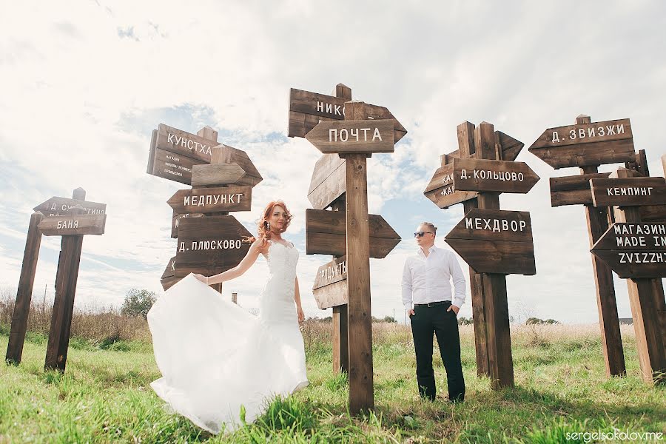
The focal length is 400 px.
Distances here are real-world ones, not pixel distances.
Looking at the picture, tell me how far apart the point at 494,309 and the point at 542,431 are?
2531 millimetres

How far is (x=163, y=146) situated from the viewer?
23.6 feet

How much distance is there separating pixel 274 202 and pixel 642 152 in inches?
310

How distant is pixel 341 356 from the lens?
5988 mm

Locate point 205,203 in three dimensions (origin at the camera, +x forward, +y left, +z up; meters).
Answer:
(6.21, 1.96, 0.28)

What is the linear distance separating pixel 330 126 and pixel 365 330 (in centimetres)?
220

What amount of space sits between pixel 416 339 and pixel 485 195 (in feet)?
8.09

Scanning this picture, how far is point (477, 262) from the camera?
5594mm

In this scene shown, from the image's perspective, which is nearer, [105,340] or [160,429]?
[160,429]

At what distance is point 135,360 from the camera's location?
404 inches

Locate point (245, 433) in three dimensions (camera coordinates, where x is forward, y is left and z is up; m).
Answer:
(3.22, 0.70, -1.68)

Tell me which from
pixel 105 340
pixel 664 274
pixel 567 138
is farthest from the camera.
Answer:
pixel 105 340

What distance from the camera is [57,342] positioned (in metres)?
7.37

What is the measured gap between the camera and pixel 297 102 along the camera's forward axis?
20.2 ft

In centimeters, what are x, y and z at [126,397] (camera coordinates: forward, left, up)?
(426, 218, -185)

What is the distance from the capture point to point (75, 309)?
15.8 meters

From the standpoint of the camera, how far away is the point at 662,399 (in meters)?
4.93

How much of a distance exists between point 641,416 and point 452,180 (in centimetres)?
395

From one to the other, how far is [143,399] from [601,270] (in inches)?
287

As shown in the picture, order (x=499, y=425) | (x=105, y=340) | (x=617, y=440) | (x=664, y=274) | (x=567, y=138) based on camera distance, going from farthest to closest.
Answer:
(x=105, y=340)
(x=567, y=138)
(x=664, y=274)
(x=499, y=425)
(x=617, y=440)

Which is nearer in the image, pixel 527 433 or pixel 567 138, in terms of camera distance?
pixel 527 433

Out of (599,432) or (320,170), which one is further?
(320,170)

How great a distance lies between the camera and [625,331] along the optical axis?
1593 cm
